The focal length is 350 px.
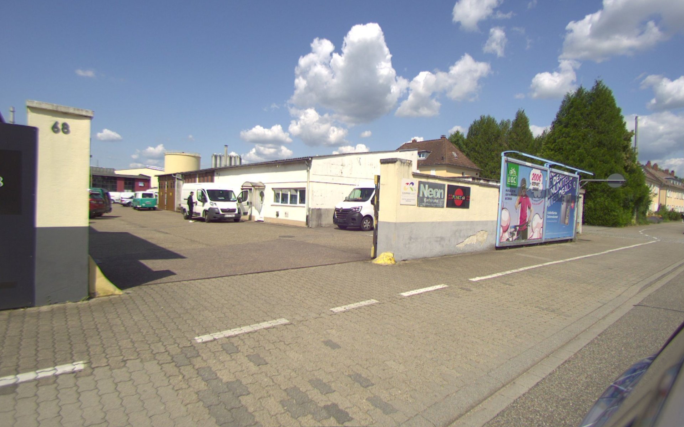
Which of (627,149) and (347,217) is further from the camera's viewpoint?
(627,149)

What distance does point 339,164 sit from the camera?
1972 cm

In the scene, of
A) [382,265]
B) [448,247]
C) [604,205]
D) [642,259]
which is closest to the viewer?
[382,265]

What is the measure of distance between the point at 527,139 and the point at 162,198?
1917 inches

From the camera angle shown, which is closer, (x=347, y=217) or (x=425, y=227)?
(x=425, y=227)

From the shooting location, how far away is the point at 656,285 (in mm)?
7441

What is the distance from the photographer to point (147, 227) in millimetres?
17444

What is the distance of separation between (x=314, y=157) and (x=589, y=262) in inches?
503

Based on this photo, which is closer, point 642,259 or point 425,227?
point 425,227

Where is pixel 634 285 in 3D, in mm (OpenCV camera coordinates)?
(5771, 1369, 7089)

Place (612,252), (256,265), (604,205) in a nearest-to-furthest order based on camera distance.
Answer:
1. (256,265)
2. (612,252)
3. (604,205)

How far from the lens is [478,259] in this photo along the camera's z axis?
9138 millimetres

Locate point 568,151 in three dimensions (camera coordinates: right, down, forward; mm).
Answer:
(21960, -5759, 34530)

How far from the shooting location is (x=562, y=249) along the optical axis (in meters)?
12.6

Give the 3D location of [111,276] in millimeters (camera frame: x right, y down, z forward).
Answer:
(-3831, 1010, 5845)

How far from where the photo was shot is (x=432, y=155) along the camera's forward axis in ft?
156

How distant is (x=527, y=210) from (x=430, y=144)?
3907cm

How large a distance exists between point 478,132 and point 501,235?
51.8 m

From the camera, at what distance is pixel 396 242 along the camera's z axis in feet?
26.9

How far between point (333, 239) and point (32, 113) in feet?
32.1

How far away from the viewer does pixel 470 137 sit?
2316 inches

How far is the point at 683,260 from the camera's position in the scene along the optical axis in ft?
37.8

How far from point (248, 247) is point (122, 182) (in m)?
82.7
